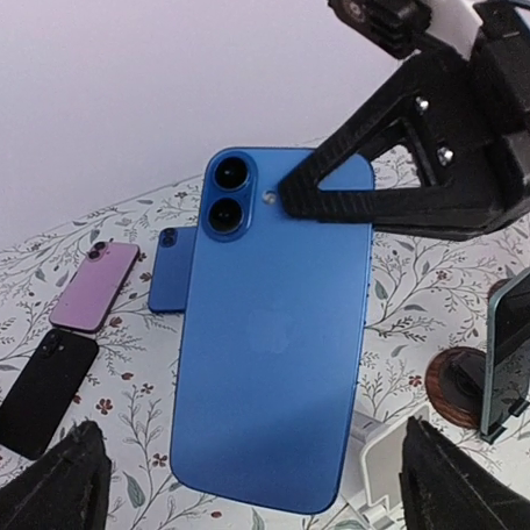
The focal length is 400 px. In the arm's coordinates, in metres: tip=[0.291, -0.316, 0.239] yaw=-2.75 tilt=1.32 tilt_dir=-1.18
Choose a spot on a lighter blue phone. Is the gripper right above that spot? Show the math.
Lighter blue phone: at (278, 294)
Going straight down, the gripper lands at: (255, 500)
Offset right in the image ≈ 0.010 m
Offset up in the image ≈ 0.064 m
Image right, in the arm's axes = (cos(yaw), sin(yaw)) = (cos(-2.75), sin(-2.75)) = (-0.924, -0.382)
Image up, in the arm's axes = (-sin(yaw), cos(yaw)) = (0.382, -0.924)
Move = offset right * image right + offset up * image up = 0.010 * (-0.924, -0.382) + 0.064 * (0.382, -0.924) = (0.015, -0.063) m
Goal = tip + move = (0.291, -0.316) + (0.015, -0.063) = (0.306, -0.379) m
Distance to move = sqrt(0.015^2 + (-0.063)^2) = 0.065 m
Lined up (within 0.02 m)? 0.065 >= 0.02, so no
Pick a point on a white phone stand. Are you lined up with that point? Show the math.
White phone stand: at (371, 489)
Going straight down, the gripper lands at: (255, 500)
Offset right in the image ≈ 0.079 m
Offset up in the image ≈ 0.030 m
Image right, in the arm's axes = (cos(yaw), sin(yaw)) = (cos(-2.75), sin(-2.75)) = (-0.924, -0.382)
Image up, in the arm's axes = (-sin(yaw), cos(yaw)) = (0.382, -0.924)
Move = offset right * image right + offset up * image up = 0.079 * (-0.924, -0.382) + 0.030 * (0.382, -0.924) = (-0.062, -0.058) m
Goal = tip + move = (0.291, -0.316) + (-0.062, -0.058) = (0.229, -0.374) m
Distance to move = sqrt((-0.062)^2 + (-0.058)^2) = 0.085 m
Lined up (within 0.02 m)? 0.085 >= 0.02, so no
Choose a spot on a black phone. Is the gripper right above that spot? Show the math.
Black phone: at (26, 422)
Going straight down, the gripper lands at: (255, 500)
Offset right in the image ≈ -0.221 m
Offset up in the image ≈ 0.094 m
Image right, in the arm's axes = (cos(yaw), sin(yaw)) = (cos(-2.75), sin(-2.75)) = (-0.924, -0.382)
Image up, in the arm's axes = (-sin(yaw), cos(yaw)) = (0.382, -0.924)
Move = offset right * image right + offset up * image up = -0.221 * (-0.924, -0.382) + 0.094 * (0.382, -0.924) = (0.240, -0.002) m
Goal = tip + move = (0.291, -0.316) + (0.240, -0.002) = (0.531, -0.318) m
Distance to move = sqrt(0.240^2 + (-0.002)^2) = 0.240 m
Lined up (within 0.02 m)? 0.240 >= 0.02, so no
